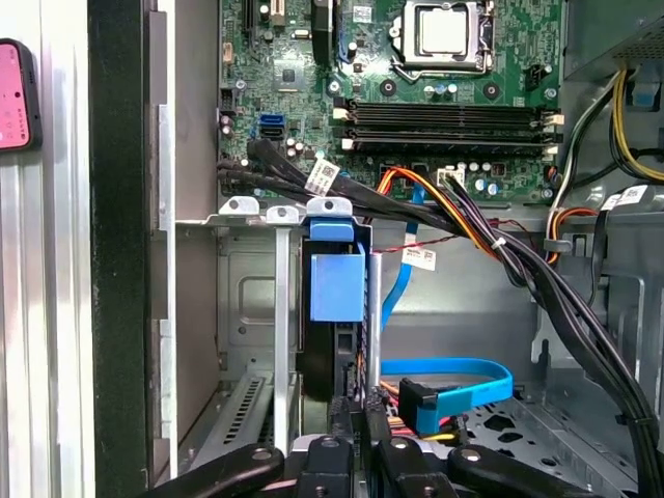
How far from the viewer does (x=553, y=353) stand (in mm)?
262

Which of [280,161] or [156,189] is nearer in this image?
[156,189]

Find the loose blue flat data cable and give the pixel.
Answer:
[479, 393]

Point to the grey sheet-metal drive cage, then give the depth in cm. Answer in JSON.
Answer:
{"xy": [244, 312], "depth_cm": 31.3}

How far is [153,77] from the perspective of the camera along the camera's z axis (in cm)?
14.1

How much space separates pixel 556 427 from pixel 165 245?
0.888ft

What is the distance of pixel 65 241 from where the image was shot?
312 mm

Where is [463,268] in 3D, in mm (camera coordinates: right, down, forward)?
(103, 10, 320)

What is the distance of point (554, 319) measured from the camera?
210mm

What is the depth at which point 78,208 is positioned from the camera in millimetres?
311

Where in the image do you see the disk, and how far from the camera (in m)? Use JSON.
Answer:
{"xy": [334, 358], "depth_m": 0.165}

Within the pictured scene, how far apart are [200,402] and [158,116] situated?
17.4 cm

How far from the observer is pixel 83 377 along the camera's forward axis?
319 mm

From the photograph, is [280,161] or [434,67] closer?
[280,161]

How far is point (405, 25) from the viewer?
0.287 meters

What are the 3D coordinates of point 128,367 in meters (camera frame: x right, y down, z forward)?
(-0.070, 0.039, 0.142)

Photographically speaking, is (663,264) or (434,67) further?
(434,67)

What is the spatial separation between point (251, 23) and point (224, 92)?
1.99 inches

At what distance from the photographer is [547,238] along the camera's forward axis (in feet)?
0.939

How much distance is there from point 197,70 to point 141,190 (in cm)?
13.9
